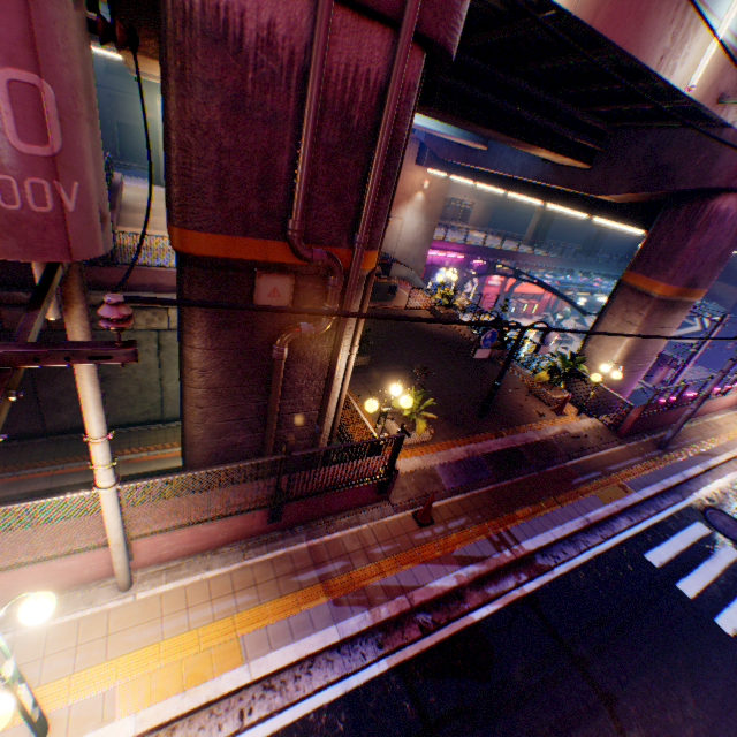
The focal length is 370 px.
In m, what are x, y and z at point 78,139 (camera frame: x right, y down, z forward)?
(-1.58, -1.25, 2.01)

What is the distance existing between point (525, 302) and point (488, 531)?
38925 mm

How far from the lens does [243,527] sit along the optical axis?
6590 mm

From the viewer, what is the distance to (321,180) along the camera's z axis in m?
5.33

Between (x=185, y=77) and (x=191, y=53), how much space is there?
0.79ft

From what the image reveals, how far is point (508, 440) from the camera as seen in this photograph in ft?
36.1

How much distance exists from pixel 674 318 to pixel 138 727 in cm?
1775

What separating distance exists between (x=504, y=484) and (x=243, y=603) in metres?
6.81

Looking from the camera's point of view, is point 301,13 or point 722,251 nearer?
point 301,13

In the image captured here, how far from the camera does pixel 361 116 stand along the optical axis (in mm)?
5105

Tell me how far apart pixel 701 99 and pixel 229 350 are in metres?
12.5

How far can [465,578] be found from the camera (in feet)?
23.6

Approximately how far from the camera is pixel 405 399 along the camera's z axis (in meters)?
8.08

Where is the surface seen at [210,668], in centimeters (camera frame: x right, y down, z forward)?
(-221, 418, 514)

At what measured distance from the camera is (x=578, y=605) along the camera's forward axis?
7496 millimetres

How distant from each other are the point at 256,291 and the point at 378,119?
9.97 ft

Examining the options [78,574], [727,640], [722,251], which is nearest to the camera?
[78,574]

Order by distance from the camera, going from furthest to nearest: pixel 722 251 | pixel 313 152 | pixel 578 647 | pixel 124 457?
pixel 124 457
pixel 722 251
pixel 578 647
pixel 313 152

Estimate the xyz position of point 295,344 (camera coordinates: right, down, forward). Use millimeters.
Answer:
(-1339, -432, 6750)

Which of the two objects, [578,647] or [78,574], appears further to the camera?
[578,647]

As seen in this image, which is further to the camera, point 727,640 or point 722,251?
point 722,251

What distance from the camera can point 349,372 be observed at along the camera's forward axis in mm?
8320

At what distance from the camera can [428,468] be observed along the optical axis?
9.25m
